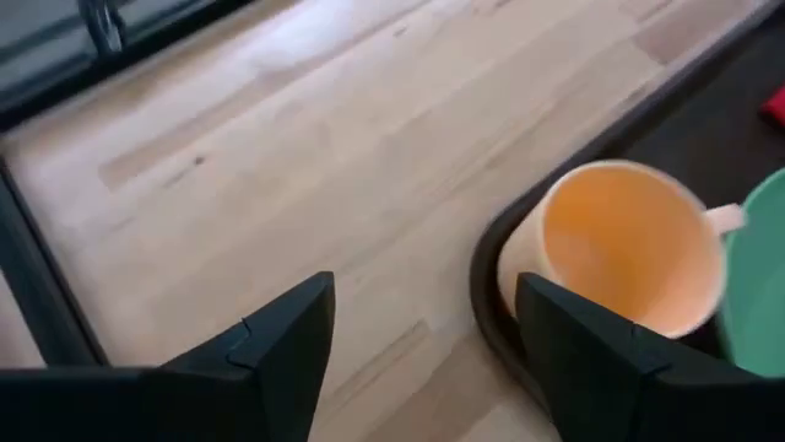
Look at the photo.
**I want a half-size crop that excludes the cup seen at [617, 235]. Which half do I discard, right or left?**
right

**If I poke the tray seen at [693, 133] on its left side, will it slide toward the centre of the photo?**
no

